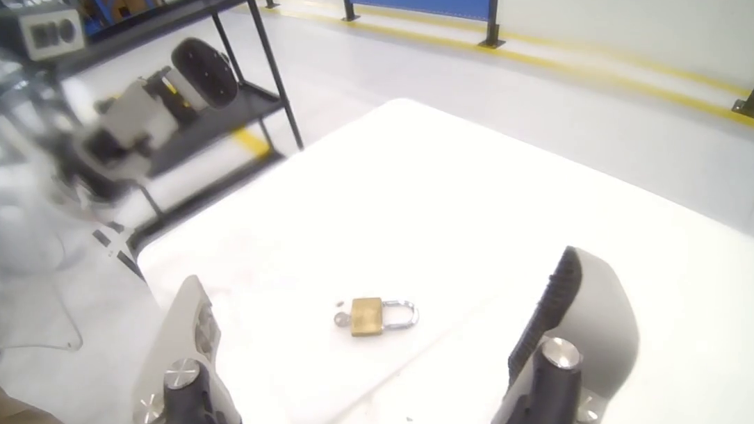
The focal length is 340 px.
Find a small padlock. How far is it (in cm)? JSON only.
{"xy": [365, 318], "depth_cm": 37.7}
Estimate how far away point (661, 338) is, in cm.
32.6
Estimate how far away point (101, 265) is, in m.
1.428
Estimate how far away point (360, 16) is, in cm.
298.5
